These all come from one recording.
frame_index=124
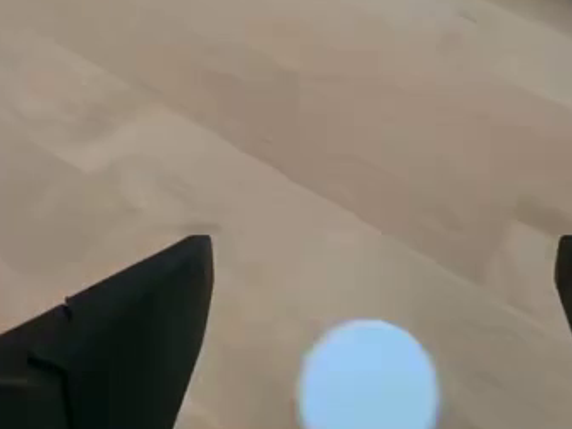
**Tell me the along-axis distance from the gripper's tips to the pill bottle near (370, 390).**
6.4 cm.

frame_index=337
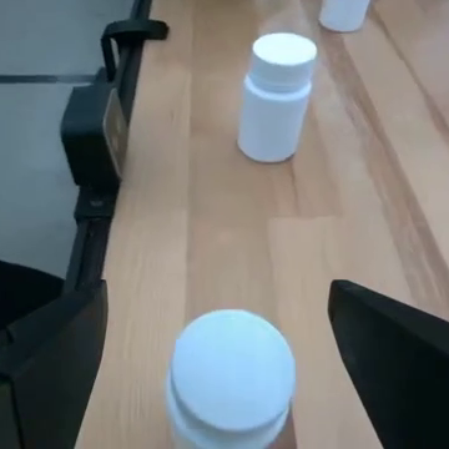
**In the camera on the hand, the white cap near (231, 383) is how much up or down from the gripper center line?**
Down by 2.8 cm.

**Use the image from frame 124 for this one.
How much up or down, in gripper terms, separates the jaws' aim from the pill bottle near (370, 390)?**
Down by 9.4 cm.

